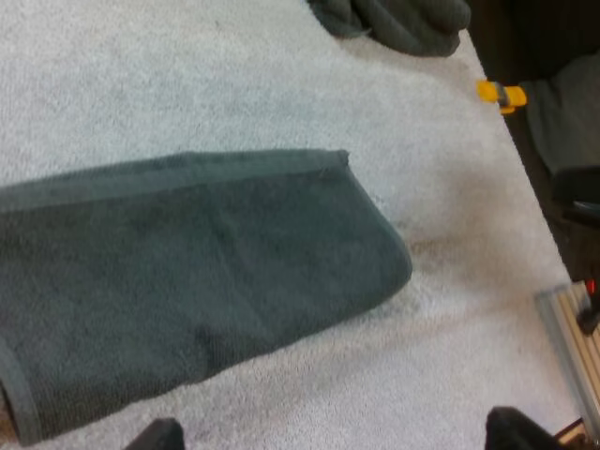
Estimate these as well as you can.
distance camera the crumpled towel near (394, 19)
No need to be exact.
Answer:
57 centimetres
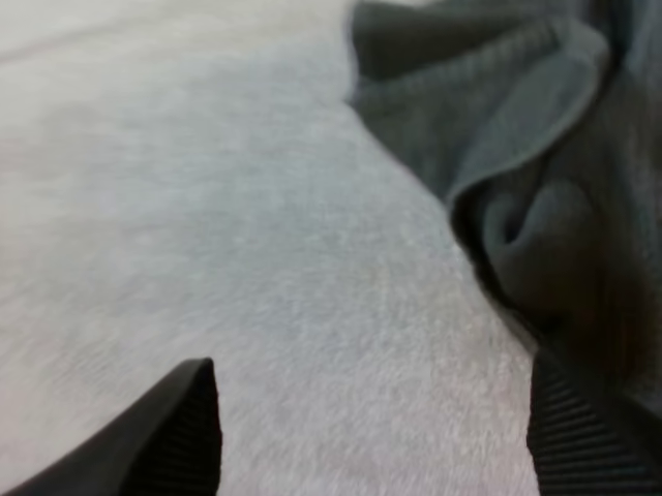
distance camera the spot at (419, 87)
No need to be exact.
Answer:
33 centimetres
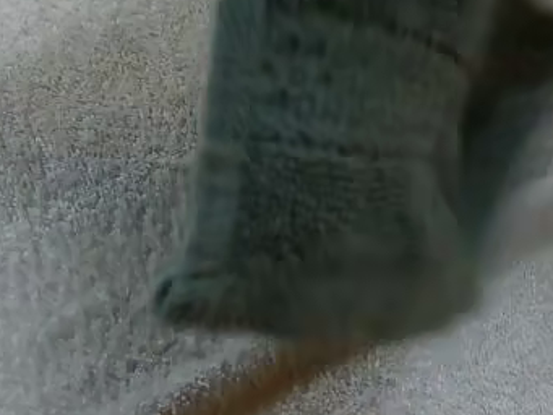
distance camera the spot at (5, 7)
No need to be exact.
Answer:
49 centimetres
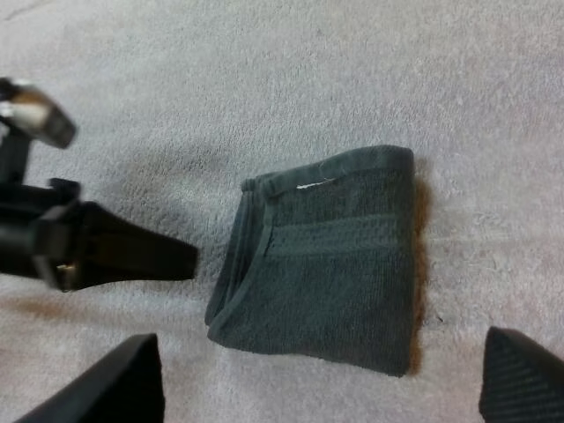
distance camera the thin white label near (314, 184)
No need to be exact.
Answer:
40 centimetres
